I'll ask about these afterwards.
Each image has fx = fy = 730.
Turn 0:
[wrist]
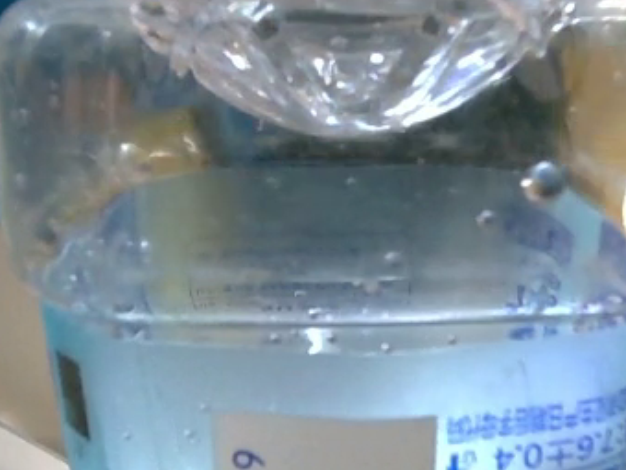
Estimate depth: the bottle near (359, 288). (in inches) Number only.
2.1
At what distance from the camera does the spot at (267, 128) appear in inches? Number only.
2.3
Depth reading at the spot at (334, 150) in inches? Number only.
2.3
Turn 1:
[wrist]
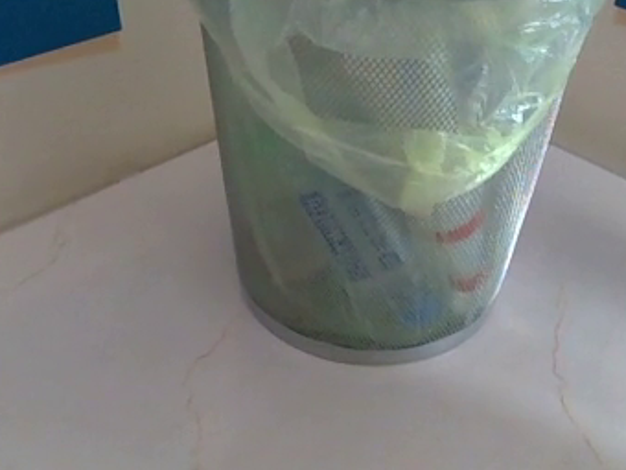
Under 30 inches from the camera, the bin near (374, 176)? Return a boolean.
True
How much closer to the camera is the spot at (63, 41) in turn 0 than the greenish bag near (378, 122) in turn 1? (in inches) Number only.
12.5
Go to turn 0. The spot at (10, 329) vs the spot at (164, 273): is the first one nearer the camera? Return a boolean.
False
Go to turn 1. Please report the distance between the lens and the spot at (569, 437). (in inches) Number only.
18.6
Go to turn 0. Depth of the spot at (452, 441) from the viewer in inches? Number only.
2.1
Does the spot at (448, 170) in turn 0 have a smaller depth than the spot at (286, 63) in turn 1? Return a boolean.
True
